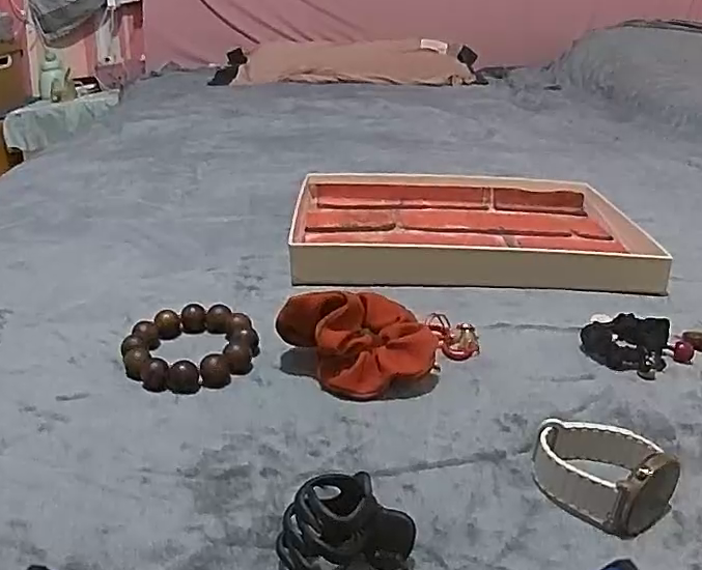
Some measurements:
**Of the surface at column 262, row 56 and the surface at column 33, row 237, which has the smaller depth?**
The surface at column 33, row 237.

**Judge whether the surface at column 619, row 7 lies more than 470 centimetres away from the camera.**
Nope.

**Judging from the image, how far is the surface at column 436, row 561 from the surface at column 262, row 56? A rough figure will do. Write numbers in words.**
One hundred eighty-eight centimetres.

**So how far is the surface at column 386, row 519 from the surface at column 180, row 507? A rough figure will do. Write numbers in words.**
Ten centimetres.

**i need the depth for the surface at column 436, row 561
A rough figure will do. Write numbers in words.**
Twenty-six centimetres.

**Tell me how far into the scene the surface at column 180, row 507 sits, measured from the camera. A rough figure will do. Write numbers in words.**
Twenty-nine centimetres.

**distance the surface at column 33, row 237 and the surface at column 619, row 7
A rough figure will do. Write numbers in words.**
Two hundred six centimetres.

